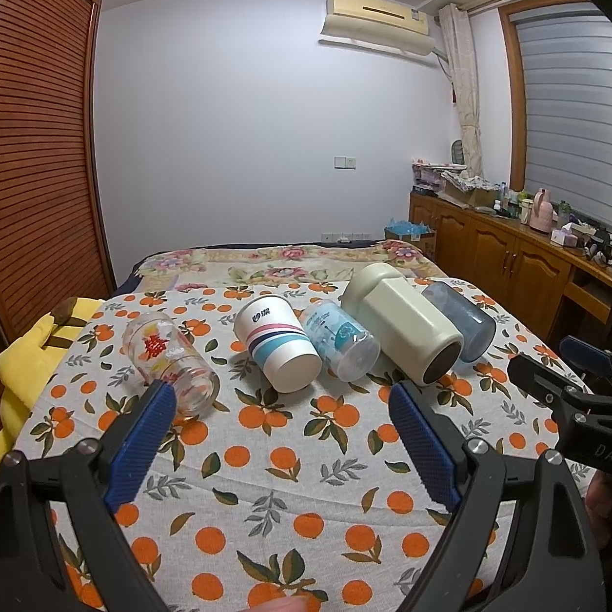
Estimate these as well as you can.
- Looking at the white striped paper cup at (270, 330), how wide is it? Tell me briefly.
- Somewhere near 5.6 centimeters.
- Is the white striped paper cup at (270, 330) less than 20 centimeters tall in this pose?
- Yes.
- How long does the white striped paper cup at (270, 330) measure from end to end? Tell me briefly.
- 10.2 centimeters or so.
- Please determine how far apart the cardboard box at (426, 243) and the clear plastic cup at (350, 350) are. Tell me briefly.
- 193.7 centimeters or so.
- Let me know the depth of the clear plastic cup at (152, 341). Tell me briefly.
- 25.6 centimeters.
